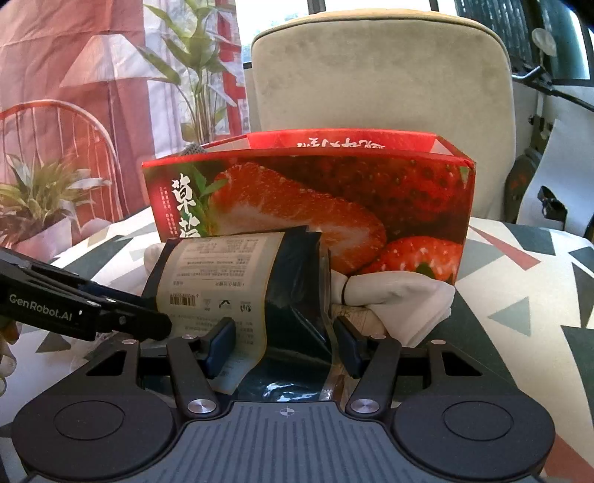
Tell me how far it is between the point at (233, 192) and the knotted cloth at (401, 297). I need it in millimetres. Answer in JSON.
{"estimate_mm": 152}

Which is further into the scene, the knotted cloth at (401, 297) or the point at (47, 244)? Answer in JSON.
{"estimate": "point at (47, 244)"}

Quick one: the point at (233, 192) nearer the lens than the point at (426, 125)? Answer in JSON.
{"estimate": true}

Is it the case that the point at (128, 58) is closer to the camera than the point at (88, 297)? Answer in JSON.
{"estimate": false}

